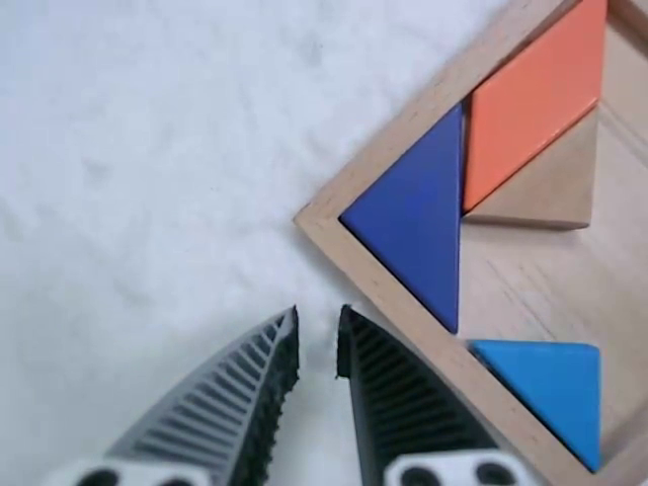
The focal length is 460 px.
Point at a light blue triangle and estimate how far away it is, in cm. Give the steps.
Pixel: (554, 377)
Endpoints: (530, 410), (594, 346)
Apparent size = √((594 − 530)² + (410 − 346)²) = 91 px
True size ≈ 2.5 cm
Depth = focal length × true size / apparent size = 460 × 2.5 / 91 = 12.6 cm
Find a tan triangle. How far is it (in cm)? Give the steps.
Pixel: (548, 194)
Endpoints: (528, 162), (582, 227)
Apparent size = √((582 − 528)² + (227 − 162)²) = 85 px
True size ≈ 2.3 cm
Depth = focal length × true size / apparent size = 460 × 2.3 / 85 = 12.4 cm
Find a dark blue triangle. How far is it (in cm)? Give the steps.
Pixel: (403, 218)
Endpoints: (341, 216), (459, 219)
Apparent size = √((459 − 341)² + (219 − 216)²) = 118 px
True size ≈ 3.3 cm
Depth = focal length × true size / apparent size = 460 × 3.3 / 118 = 12.9 cm
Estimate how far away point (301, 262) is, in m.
0.141
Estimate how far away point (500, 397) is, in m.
0.128
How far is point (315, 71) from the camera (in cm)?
14.3
